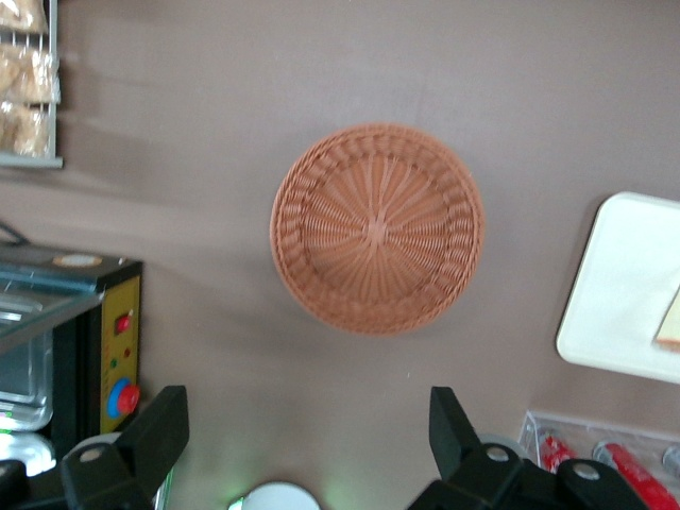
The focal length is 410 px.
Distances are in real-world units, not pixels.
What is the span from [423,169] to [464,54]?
16.4 cm

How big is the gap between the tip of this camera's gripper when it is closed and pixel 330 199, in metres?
0.462

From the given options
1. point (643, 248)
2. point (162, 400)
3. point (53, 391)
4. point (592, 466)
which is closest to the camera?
point (592, 466)

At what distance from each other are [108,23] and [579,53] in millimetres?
654

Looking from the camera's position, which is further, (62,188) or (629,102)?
(62,188)

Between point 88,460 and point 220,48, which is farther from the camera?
point 220,48

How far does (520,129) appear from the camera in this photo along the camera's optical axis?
581 millimetres

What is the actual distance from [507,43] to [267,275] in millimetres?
476

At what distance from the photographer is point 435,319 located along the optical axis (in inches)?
23.02

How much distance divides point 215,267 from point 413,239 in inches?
12.18

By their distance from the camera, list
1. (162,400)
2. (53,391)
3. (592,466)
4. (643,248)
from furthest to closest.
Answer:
1. (643,248)
2. (53,391)
3. (162,400)
4. (592,466)

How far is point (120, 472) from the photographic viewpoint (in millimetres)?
97

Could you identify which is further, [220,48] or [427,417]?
[427,417]

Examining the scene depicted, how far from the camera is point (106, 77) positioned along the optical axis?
59.2cm

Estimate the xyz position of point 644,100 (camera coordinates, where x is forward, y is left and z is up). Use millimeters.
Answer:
(565, -416, 221)

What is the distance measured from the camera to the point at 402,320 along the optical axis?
600 mm

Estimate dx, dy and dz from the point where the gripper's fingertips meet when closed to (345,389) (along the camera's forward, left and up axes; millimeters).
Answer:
(515, -17, -160)

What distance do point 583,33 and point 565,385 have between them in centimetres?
51.8

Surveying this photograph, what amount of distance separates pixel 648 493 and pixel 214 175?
77.3 cm

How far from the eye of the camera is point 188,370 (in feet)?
2.246

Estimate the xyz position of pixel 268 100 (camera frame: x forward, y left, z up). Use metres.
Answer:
(0.589, 0.107, 0.230)

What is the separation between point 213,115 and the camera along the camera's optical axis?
0.597m

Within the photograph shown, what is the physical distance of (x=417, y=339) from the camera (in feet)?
2.147

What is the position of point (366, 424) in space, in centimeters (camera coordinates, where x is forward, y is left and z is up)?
(69.1, -3.9, -27.5)

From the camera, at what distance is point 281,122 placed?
1.949 feet

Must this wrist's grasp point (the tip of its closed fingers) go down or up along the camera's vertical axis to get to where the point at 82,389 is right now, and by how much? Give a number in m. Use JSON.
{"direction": "down", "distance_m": 0.122}

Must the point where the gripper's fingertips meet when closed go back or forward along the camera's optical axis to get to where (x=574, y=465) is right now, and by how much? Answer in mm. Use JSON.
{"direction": "back", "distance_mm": 66}
